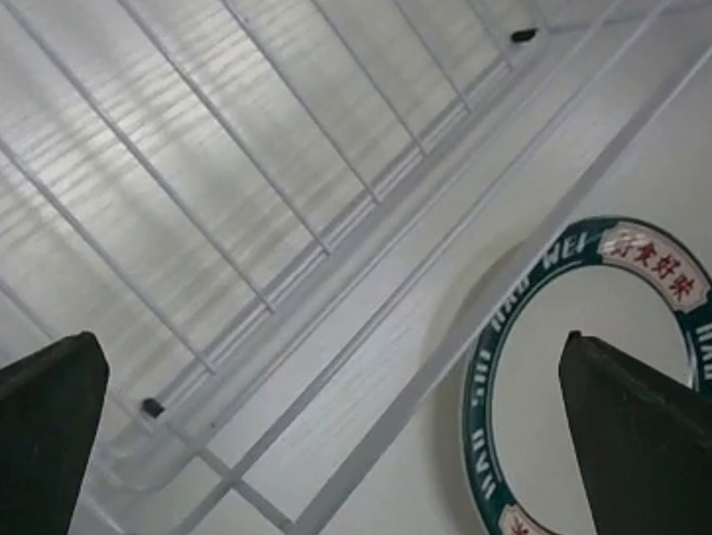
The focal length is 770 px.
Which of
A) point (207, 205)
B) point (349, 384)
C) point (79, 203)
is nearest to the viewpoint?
point (79, 203)

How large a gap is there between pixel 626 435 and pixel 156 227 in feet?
0.670

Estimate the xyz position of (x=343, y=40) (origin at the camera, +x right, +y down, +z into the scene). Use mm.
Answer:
(-5, -93, 314)

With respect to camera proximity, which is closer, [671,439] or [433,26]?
[671,439]

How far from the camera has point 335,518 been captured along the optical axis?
309mm

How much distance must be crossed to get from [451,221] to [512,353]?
66 mm

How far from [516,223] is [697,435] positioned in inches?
10.57

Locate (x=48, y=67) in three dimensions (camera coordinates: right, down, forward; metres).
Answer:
(-0.106, -0.069, 0.264)

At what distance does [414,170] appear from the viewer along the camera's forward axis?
0.330 metres

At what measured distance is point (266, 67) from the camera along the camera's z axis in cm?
30.1

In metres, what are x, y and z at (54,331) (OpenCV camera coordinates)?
(-0.102, 0.021, 0.260)

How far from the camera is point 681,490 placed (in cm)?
9.4

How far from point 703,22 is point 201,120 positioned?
11.48 inches

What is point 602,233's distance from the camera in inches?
14.30

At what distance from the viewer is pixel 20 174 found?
0.850 ft

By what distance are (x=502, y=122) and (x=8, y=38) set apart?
0.672 ft

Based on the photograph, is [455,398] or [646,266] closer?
[455,398]

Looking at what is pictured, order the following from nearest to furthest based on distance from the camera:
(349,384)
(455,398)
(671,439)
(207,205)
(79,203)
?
(671,439)
(79,203)
(207,205)
(349,384)
(455,398)

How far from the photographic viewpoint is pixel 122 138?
26.8 cm

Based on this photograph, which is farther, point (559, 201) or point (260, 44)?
point (559, 201)

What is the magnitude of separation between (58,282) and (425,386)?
0.498 feet

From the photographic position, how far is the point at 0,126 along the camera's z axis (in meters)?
0.257

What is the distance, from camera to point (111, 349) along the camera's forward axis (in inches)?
10.67
